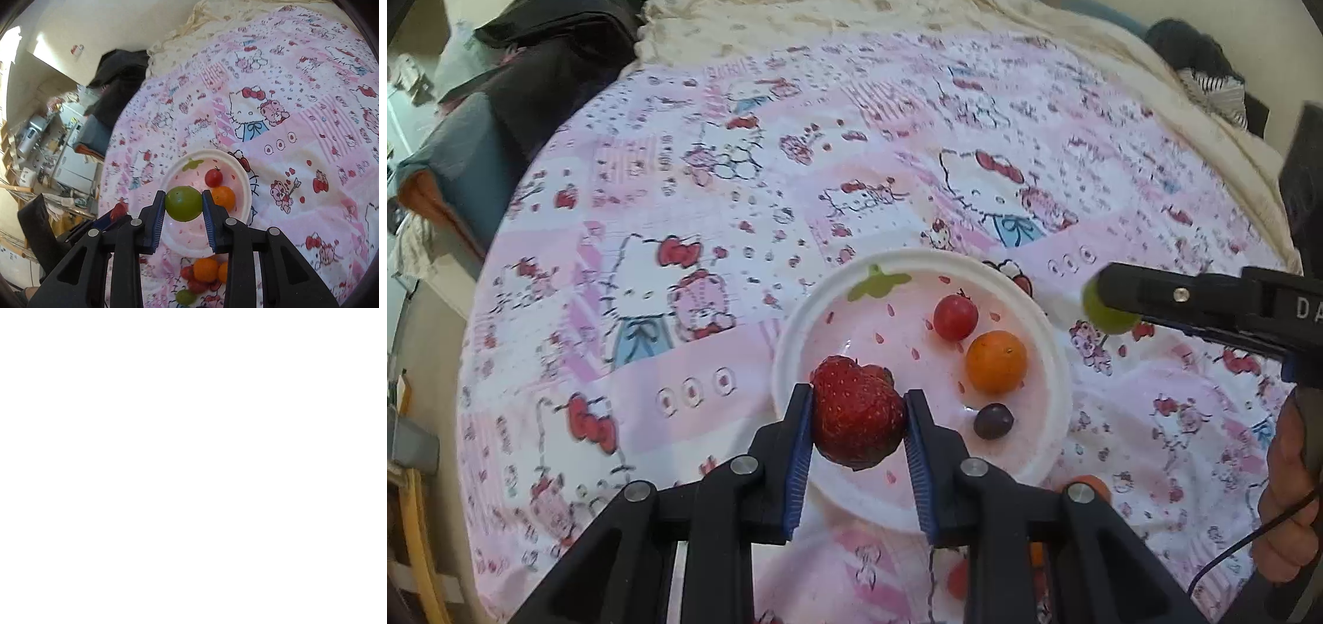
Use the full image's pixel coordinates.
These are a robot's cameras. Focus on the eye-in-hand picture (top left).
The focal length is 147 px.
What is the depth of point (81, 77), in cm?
120.3
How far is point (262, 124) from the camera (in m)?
0.222
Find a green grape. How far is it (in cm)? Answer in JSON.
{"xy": [183, 207], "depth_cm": 11.2}
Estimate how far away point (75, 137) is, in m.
2.257
